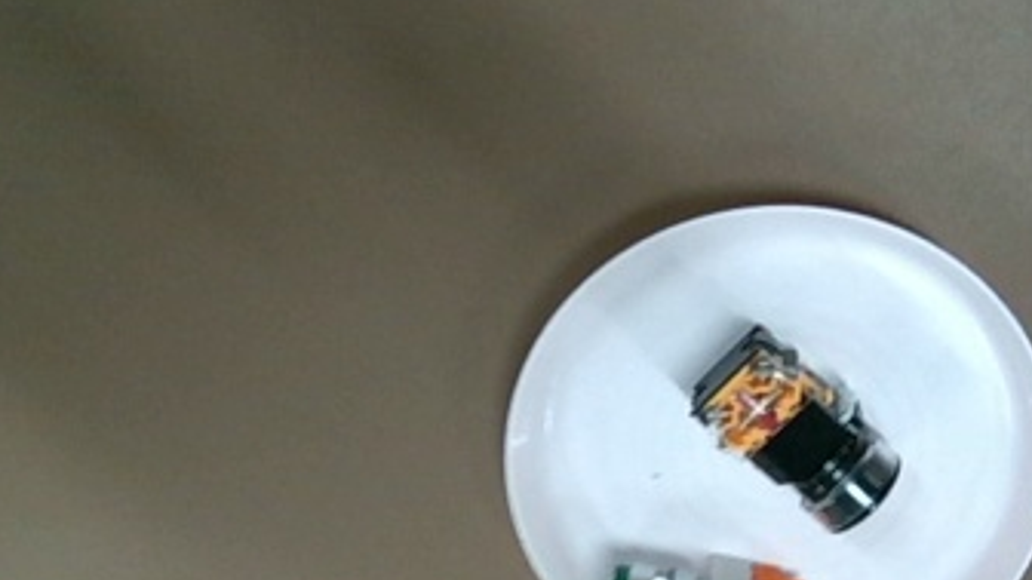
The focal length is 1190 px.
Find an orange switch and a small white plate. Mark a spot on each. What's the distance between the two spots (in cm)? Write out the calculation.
Orange switch: pixel (790, 425), depth: about 38.0 cm
Small white plate: pixel (944, 375), depth: about 39.7 cm
Offset across the image: about 5.6 cm
Depth offset = 39.7 - 38.0 = 1.7 cm
Straight-line distance = sqrt(offset across the image^2 + depth offset^2) = sqrt(5.6^2 + 1.7^2) = 5.9 cm
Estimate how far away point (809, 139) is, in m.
0.379
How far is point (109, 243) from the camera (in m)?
0.413
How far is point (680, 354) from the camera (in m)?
0.405
